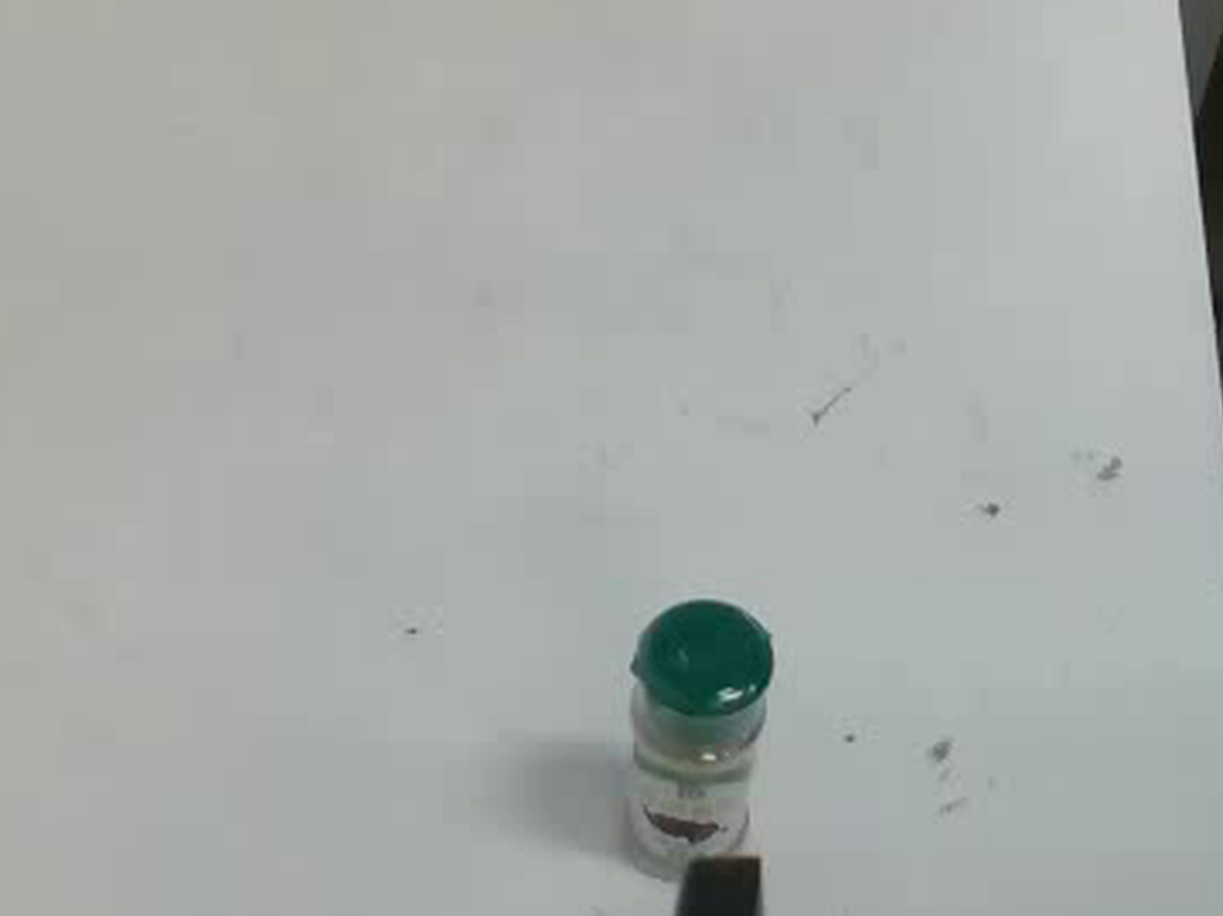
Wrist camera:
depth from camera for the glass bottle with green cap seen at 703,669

about 551 millimetres

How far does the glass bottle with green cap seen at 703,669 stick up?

about 103 millimetres

